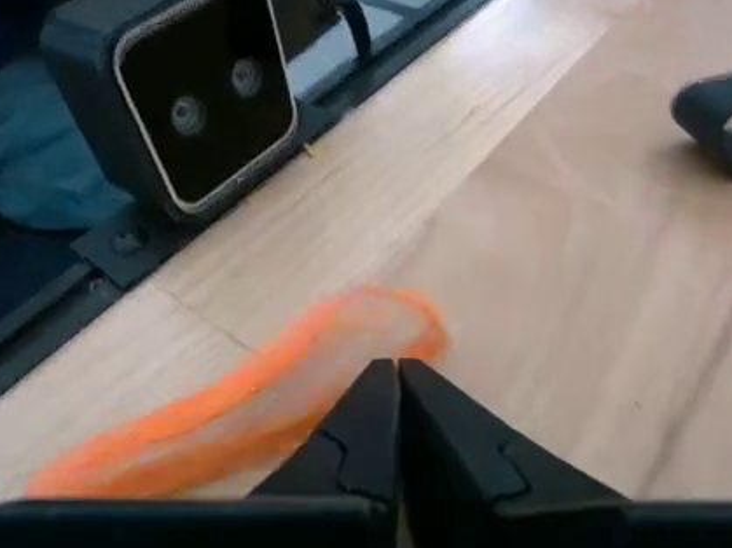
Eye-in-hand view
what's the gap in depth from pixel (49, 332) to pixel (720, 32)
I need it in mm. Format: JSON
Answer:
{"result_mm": 56}
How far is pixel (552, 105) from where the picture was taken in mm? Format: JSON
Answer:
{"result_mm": 160}
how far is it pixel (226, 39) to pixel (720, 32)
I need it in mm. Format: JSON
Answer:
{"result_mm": 149}
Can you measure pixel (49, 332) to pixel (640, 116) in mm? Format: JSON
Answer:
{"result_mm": 157}
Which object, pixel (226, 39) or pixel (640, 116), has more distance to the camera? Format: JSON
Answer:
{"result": "pixel (640, 116)"}
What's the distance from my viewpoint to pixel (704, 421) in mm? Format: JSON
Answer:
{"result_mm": 99}
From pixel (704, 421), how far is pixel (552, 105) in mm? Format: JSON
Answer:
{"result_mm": 94}
